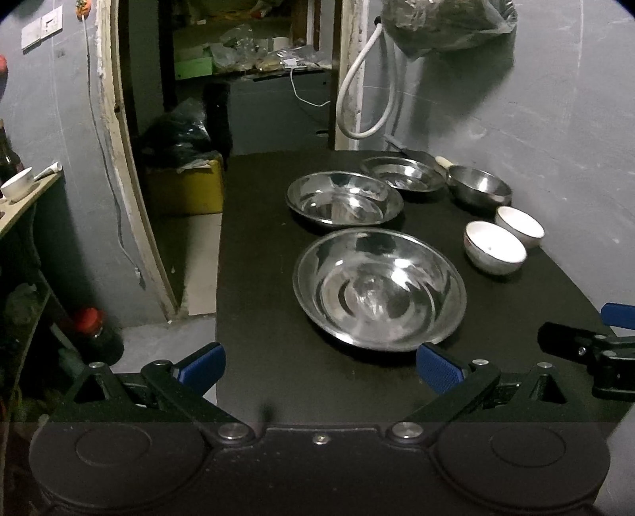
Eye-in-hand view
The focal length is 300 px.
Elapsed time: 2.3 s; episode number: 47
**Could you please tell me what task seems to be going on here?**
Possibly handling or arranging dishes

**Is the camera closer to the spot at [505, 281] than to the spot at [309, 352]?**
no

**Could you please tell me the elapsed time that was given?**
2.3 s

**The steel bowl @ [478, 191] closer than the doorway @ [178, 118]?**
yes

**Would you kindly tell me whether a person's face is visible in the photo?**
No, none is visible.

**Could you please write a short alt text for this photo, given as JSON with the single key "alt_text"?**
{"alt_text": "Shiny metal dishes, two small bowls and a pan on a dark table beside a grey wall, with black and blue gripper parts in the foreground"}

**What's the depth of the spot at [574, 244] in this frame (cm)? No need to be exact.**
approx. 32 centimeters

